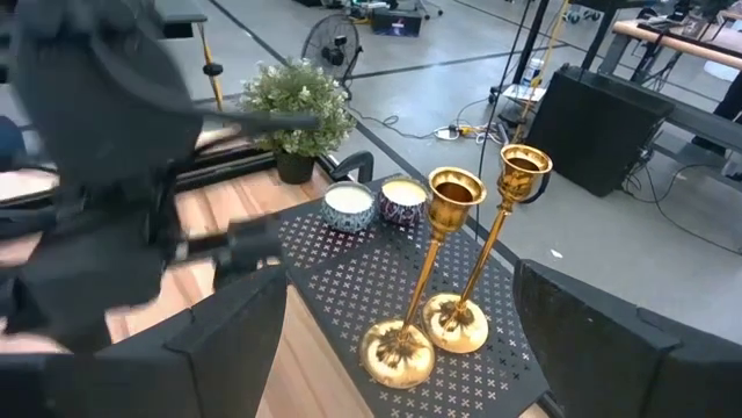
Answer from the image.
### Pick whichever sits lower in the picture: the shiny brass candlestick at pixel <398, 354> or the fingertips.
the shiny brass candlestick at pixel <398, 354>

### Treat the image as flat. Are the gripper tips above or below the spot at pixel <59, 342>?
above

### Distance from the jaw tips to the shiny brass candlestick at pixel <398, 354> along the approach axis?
6.5 in

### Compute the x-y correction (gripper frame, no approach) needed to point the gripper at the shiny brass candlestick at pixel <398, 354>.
right: 0.6 in, down: 6.9 in

